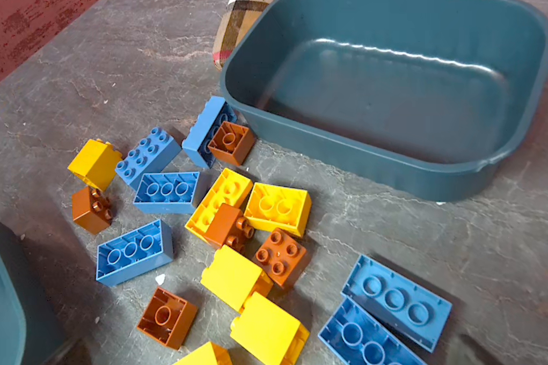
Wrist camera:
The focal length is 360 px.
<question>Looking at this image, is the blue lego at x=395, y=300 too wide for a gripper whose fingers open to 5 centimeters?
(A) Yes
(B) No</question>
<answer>B</answer>
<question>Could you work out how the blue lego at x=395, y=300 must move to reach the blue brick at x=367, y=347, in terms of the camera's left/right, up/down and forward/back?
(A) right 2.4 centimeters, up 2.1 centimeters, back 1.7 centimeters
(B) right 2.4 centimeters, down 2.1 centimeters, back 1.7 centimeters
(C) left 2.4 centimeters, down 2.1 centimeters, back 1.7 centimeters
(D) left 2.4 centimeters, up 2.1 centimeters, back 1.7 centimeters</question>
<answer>C</answer>
